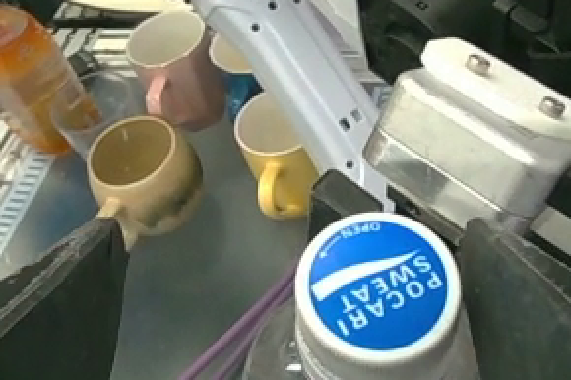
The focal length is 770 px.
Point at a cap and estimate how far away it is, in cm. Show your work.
Pixel: (377, 276)
Edges: (298, 312), (459, 312)
Size in the image = 459 - 298 = 161 px
Physical size ≈ 2.7 cm
Distance from the camera = focal length · physical size / size in the image = 770 · 2.7 / 161 = 12.9 cm
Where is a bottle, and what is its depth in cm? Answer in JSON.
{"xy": [14, 60], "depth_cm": 75.9}
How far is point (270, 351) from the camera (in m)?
0.181
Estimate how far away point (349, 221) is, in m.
0.139
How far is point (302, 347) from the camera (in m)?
0.140
